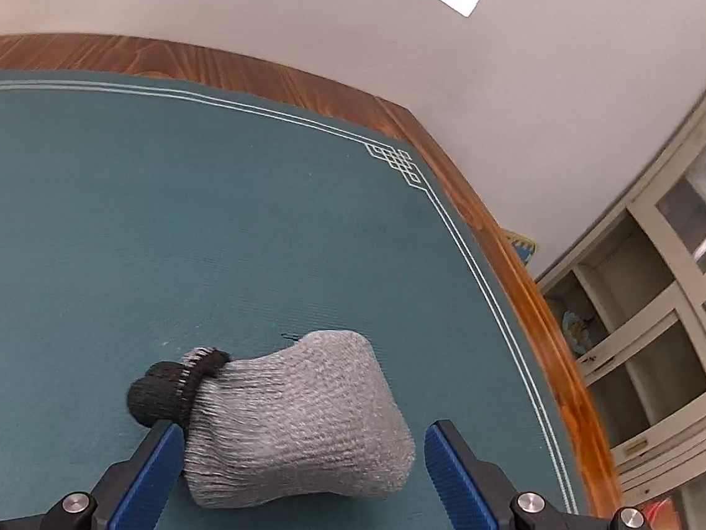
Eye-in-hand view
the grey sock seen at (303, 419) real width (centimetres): 5.5
